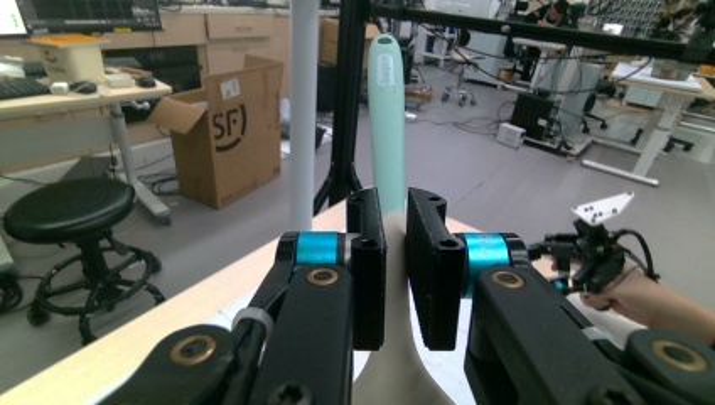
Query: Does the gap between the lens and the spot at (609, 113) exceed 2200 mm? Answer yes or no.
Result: yes
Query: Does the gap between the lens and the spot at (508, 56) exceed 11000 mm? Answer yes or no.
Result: no
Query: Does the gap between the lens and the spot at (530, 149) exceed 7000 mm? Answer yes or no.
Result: no
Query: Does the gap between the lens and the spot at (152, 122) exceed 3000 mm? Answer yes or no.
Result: no
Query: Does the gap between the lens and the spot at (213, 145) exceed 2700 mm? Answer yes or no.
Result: no
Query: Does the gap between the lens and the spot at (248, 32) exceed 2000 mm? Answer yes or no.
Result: yes
